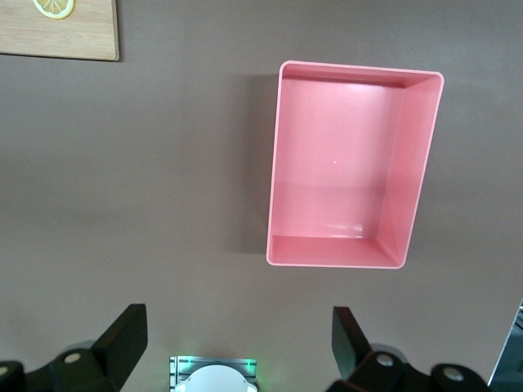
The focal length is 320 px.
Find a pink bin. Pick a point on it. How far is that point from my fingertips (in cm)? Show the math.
Where the fingertips would meet: pixel (242, 312), depth ≈ 16.4 cm
Pink bin: pixel (355, 126), depth ≈ 56.7 cm
Ahead = object depth - fingertip depth = 56.7 - 16.4 = 40.3 cm
Right of the fingertips ≈ 17.5 cm
Down from the fingertips ≈ -18.8 cm
Total distance = √(ahead² + right² + down²) = √(40.3² + 17.5² + (-18.8)²) = 47.8 cm
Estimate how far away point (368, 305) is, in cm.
68.4
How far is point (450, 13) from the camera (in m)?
0.517
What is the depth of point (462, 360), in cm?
73.9
